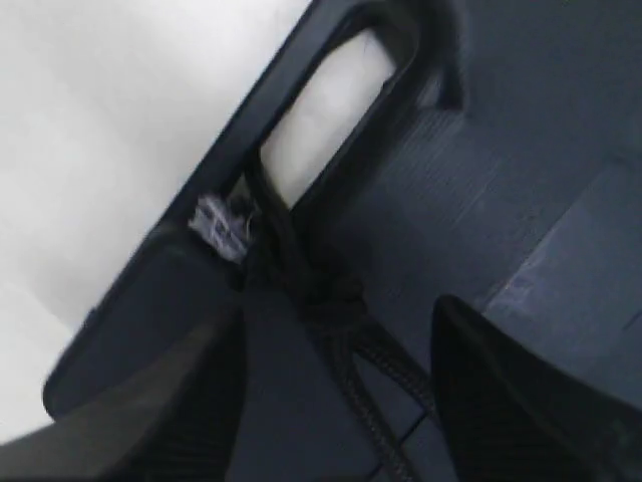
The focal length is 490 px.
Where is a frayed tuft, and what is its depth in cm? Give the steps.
Location: (216, 224)
Endpoints: (196, 206), (248, 250)
Size in pixels = sqrt((248 - 196)^2 + (250 - 206)^2) = 68 px
Actual size ≈ 2.2 cm
Depth = focal length * actual size / size in pixels = 490 * 2.2 / 68 = 15.9 cm
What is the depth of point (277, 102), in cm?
16.1
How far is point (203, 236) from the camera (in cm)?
15.9
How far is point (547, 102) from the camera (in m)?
0.156
